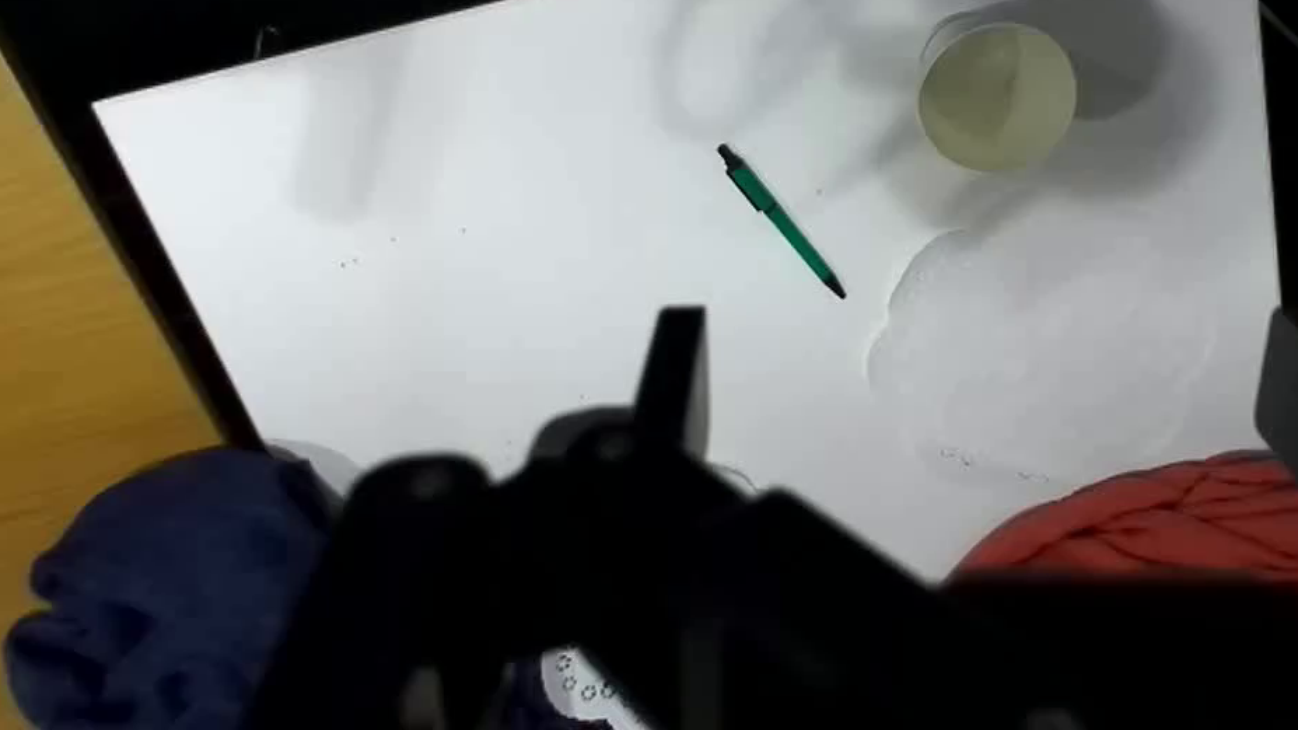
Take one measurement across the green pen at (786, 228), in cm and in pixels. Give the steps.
True size ≈ 14.4 cm
Edges: (718, 146), (844, 298)
Size in pixels = √((844 - 718)² + (298 - 146)²) = 197 px
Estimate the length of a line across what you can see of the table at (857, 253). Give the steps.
True size ≈ 75.4 cm
Edges: (244, 406), (1268, 151)
Size in pixels = √((1268 - 244)² + (406 - 151)²) = 1055 px
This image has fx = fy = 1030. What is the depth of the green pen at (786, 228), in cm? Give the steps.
Depth = focal length × true size / size in pixels = 1030 × 14.4 / 197 = 75.3 cm
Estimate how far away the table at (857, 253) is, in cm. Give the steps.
Depth = focal length × true size / size in pixels = 1030 × 75.4 / 1055 = 73.6 cm
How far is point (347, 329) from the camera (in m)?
0.735
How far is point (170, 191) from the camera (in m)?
0.691
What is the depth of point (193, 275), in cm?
71.6
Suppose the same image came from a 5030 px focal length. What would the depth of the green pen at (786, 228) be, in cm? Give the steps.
Depth = focal length × true size / size in pixels = 5030 × 14.4 / 197 = 367.7 cm
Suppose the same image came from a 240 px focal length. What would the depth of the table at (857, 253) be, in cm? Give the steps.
Depth = focal length × true size / size in pixels = 240 × 75.4 / 1055 = 17.2 cm
